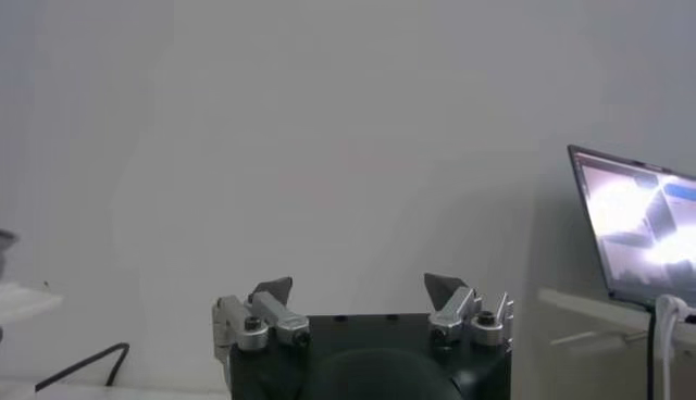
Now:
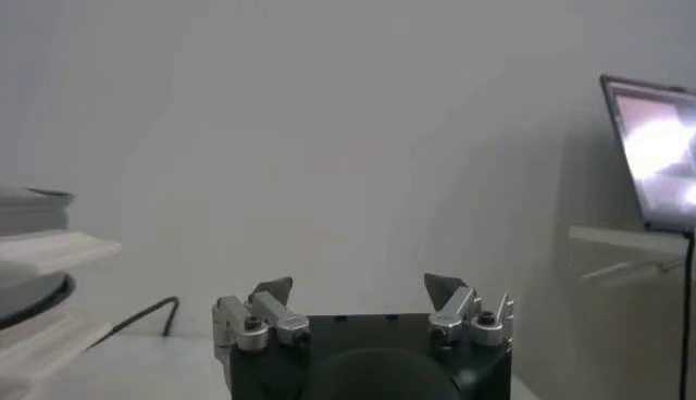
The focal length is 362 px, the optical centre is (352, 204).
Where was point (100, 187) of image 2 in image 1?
[60, 220]
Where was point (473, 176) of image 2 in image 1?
[446, 233]
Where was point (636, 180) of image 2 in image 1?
[601, 248]
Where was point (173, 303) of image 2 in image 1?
[122, 350]
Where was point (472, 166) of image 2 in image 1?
[446, 223]
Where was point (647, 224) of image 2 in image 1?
[611, 293]
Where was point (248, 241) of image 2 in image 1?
[212, 286]
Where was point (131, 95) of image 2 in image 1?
[106, 128]
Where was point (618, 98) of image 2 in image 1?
[584, 167]
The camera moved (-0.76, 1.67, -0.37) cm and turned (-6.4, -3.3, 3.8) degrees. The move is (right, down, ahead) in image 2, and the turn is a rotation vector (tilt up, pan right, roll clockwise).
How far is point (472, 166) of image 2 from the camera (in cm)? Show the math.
Match in image 1: (446, 223)
Lens distortion: small
Corrected for the turn = (446, 223) rotated by (6.4, 3.3, -3.8) degrees = (468, 175)
Parallax in y = 175 - 166 = 9 px, too small to triangulate
Depth ≈ 62.2 cm
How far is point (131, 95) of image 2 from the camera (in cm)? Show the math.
Match in image 1: (106, 128)
Lens distortion: small
Corrected for the turn = (106, 128) rotated by (6.4, 3.3, -3.8) degrees = (124, 104)
Parallax in y = 104 - 95 = 9 px, too small to triangulate
Depth ≈ 52.6 cm
